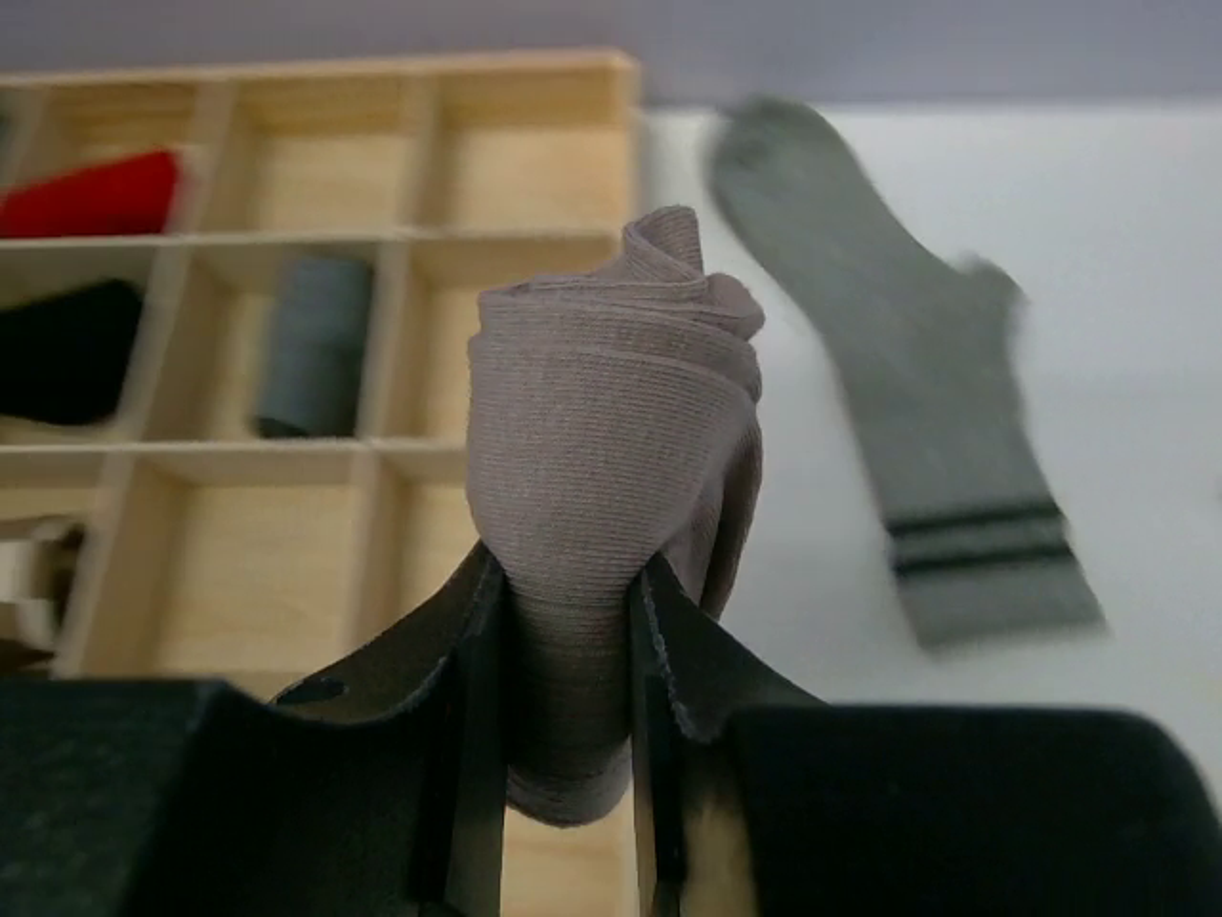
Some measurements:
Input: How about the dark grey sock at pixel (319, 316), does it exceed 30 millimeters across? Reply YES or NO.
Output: YES
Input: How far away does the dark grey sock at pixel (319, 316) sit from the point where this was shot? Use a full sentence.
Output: The range from the camera to the dark grey sock at pixel (319, 316) is 341 millimeters.
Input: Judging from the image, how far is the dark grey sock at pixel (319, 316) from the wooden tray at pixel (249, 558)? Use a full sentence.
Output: The direct distance between the dark grey sock at pixel (319, 316) and the wooden tray at pixel (249, 558) works out to 118 millimeters.
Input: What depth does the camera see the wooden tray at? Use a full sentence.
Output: The distance from the camera to the wooden tray is 348 millimeters.
